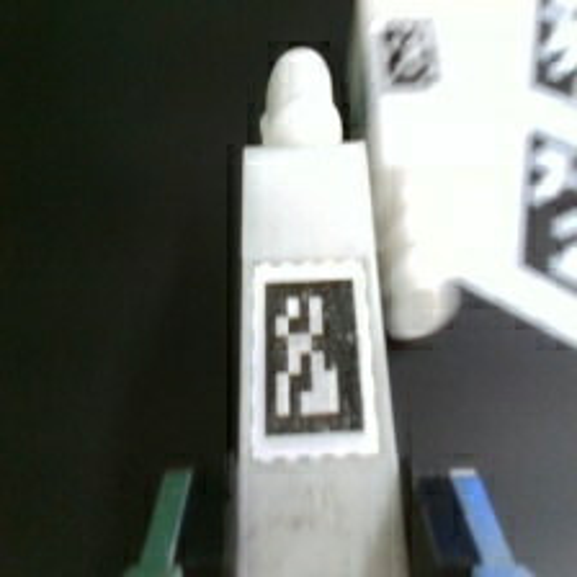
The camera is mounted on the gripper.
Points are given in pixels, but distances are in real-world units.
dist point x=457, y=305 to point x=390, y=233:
3.7 cm.
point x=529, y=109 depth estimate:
19.2 cm.
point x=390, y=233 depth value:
14.5 cm.
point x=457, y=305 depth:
16.1 cm.
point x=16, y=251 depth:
16.4 cm.
